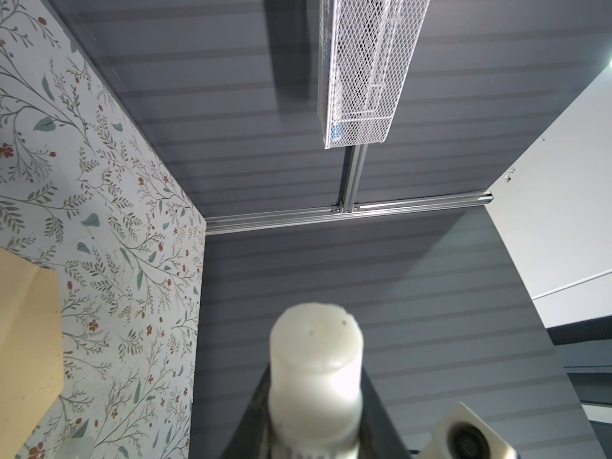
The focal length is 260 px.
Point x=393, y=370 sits 64.7 centimetres from the camera.
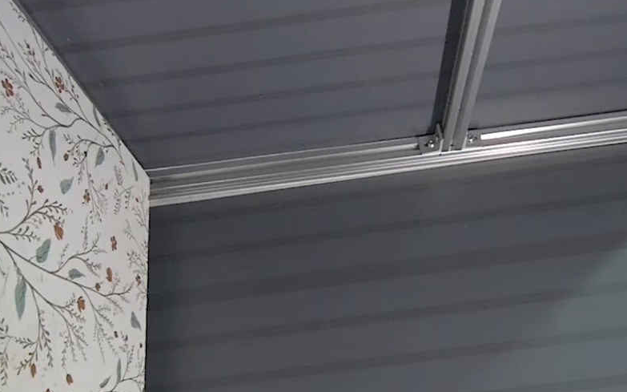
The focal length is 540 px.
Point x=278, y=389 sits 69.4 centimetres from the camera.
